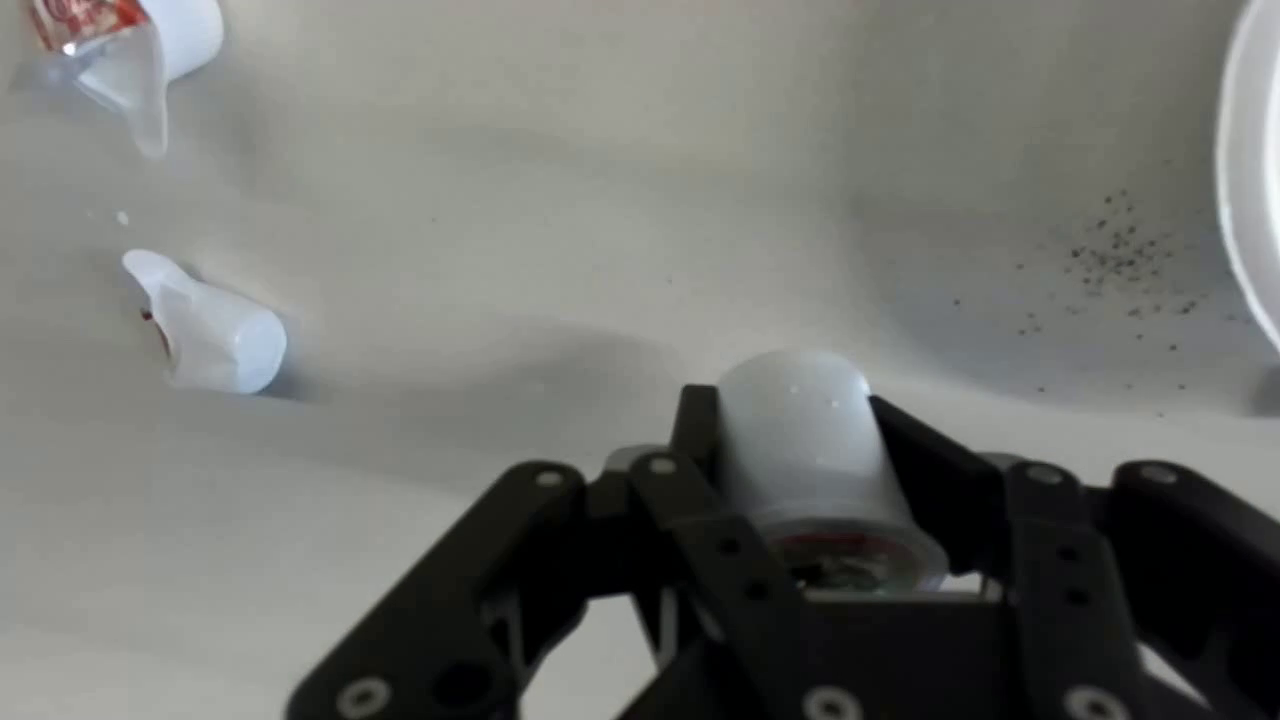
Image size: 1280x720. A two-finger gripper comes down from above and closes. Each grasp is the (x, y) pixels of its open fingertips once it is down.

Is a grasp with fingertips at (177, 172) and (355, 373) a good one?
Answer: No

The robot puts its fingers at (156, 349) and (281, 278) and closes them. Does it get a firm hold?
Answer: Yes

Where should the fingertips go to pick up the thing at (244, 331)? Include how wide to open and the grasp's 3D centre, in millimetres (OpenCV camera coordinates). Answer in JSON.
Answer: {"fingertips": [[132, 205], [298, 402]], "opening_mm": 74, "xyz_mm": [-133, -17, 229]}

